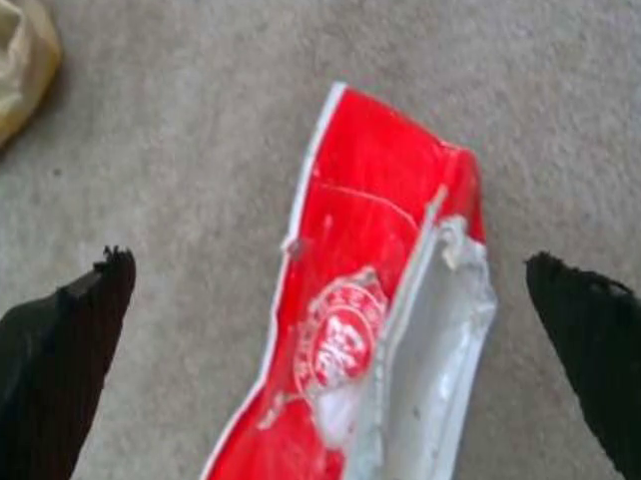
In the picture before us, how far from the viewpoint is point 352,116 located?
221mm

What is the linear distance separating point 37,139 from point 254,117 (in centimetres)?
13.1

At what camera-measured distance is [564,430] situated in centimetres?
20.1

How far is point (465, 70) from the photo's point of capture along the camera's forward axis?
235mm

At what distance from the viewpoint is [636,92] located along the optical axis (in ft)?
0.721

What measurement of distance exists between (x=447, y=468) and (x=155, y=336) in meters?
0.146

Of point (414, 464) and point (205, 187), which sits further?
point (205, 187)

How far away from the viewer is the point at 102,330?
9.9 cm

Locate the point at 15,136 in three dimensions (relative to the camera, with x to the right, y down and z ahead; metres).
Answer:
(-0.178, -0.046, 0.276)

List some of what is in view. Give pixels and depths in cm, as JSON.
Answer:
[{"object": "red snack packet", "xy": [333, 358], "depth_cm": 18.2}]

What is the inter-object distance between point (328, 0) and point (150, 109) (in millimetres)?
105

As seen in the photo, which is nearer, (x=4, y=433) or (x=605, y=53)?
(x=4, y=433)

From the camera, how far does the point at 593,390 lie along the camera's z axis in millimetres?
103

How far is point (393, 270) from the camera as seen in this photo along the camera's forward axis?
0.617 feet

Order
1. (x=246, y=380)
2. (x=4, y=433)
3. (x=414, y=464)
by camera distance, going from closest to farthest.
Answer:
(x=4, y=433), (x=414, y=464), (x=246, y=380)

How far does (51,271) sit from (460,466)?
0.221m

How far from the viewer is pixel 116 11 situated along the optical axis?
0.911 feet

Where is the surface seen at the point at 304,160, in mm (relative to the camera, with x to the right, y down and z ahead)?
(-8, -29, 241)
